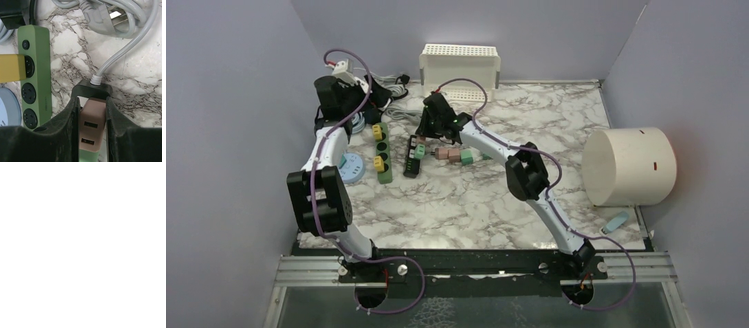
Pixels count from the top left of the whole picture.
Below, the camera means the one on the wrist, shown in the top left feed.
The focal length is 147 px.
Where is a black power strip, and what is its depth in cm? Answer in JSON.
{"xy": [92, 88], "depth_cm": 17.3}
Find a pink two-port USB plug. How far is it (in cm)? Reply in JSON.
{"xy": [92, 123], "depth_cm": 13.2}
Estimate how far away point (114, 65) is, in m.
0.197
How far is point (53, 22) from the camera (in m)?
0.240
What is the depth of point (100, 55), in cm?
20.5
